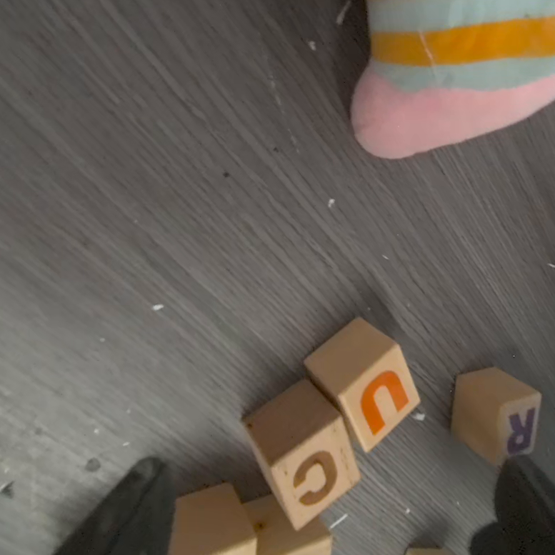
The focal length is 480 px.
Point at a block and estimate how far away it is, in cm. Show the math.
Pixel: (358, 366)
Edge pixels: (336, 403), (403, 355)
Span in the image = √((403 − 336)² + (403 − 355)²) = 82 px
Actual span ≈ 3.0 cm
Depth = focal length × actual span / span in the image = 480 × 3.0 / 82 = 17.6 cm
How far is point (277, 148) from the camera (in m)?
0.173
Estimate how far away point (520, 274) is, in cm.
25.4
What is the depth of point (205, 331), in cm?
17.0
